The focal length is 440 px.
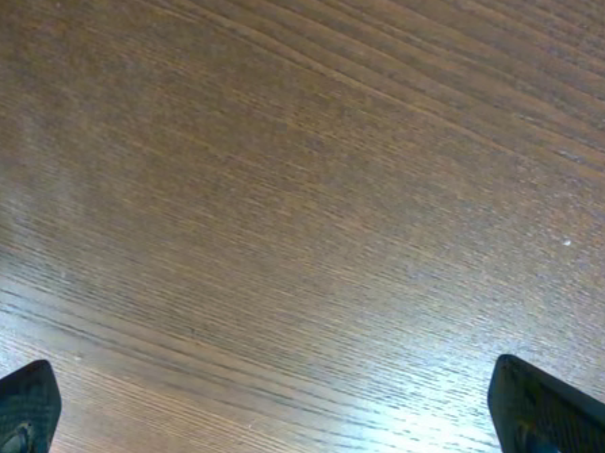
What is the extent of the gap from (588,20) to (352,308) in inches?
5.88

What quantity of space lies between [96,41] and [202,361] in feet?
0.514

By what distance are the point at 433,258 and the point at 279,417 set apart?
11.4 cm

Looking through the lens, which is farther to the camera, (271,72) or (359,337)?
(359,337)

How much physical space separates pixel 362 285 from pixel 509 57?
0.112 m

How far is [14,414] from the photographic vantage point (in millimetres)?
76

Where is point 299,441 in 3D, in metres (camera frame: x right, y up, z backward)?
(-0.002, -0.114, -0.231)

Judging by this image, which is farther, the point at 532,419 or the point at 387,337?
the point at 387,337

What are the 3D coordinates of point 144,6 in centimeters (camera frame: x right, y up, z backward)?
(-6.5, 9.0, -17.5)

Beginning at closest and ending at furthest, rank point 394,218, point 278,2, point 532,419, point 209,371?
point 532,419
point 278,2
point 394,218
point 209,371

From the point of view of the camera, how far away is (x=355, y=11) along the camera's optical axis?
0.173 metres

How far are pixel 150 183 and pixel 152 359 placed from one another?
3.61 inches

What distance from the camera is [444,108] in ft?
0.598

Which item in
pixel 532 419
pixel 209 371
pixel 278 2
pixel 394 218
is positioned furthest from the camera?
pixel 209 371

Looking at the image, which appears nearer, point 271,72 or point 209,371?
point 271,72

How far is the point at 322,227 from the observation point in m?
0.198

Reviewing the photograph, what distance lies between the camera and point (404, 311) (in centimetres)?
20.8

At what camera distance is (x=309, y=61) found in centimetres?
17.9

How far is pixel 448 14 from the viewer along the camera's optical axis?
17.3 centimetres

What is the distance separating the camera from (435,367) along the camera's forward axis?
215 mm

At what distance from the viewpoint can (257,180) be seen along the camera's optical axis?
0.635ft

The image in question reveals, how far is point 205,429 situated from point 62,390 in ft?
0.262

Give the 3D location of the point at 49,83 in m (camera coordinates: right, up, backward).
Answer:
(-0.111, 0.063, -0.185)
